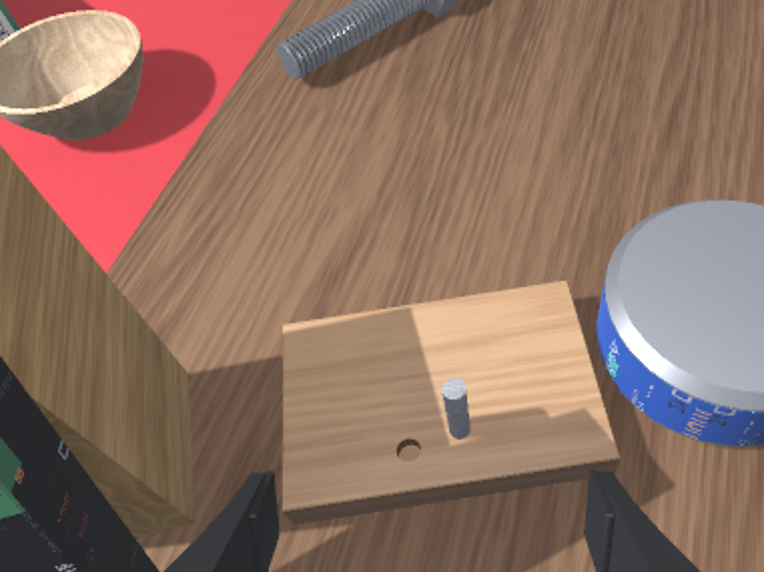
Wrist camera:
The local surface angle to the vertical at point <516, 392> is 90°.
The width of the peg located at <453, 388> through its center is 7mm.
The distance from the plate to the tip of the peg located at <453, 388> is 29mm.
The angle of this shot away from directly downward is 38°.
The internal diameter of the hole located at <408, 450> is 8mm.
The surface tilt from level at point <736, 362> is 0°.
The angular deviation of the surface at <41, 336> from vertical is 0°.
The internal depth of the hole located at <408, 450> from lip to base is 5mm.
